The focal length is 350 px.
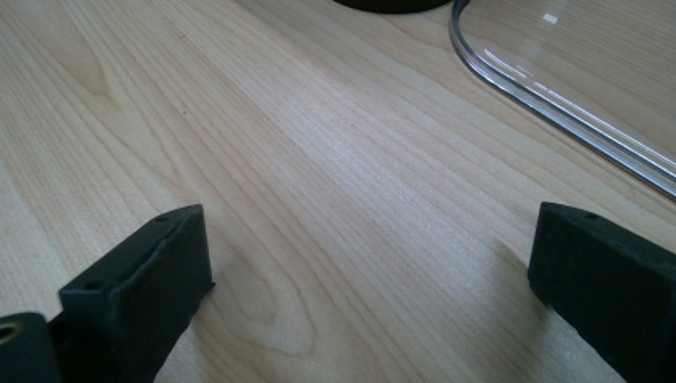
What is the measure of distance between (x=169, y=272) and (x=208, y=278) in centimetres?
3.0

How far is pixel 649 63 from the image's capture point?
0.441 ft

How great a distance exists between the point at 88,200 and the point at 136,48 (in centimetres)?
6.9

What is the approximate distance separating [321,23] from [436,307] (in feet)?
0.40

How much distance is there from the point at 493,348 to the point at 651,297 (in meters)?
0.04

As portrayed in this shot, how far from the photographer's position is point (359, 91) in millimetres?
130

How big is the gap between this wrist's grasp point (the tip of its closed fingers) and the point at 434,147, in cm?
3.3

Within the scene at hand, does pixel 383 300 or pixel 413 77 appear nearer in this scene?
pixel 383 300

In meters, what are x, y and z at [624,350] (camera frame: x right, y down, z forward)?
(0.051, 0.028, 0.061)

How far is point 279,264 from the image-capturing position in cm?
10.0

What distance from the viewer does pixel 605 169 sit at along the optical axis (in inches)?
4.45

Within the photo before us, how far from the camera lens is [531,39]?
0.14 m

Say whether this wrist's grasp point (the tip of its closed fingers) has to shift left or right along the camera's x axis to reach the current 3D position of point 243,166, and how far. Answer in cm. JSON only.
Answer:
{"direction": "left", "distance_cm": 4.0}

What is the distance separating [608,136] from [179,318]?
0.14 m

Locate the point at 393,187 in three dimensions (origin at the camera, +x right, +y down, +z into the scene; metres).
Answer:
(0.018, -0.001, 0.111)

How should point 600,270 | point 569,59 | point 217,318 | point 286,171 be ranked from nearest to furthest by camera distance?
1. point 600,270
2. point 217,318
3. point 286,171
4. point 569,59

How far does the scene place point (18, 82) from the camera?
133 mm

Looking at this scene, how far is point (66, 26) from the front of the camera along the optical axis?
0.15m

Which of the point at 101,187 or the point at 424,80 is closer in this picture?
the point at 101,187

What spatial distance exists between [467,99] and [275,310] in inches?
3.88

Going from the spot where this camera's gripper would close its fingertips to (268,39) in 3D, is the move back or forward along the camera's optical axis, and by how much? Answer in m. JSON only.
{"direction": "forward", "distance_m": 0.031}

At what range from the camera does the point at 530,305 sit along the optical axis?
94mm

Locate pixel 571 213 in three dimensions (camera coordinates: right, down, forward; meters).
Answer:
(0.050, 0.005, 0.073)

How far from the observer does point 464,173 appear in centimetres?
11.3

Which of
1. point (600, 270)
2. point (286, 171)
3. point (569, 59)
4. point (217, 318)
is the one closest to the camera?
point (600, 270)

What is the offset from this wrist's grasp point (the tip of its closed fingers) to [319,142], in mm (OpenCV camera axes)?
(-15, -23, 7)
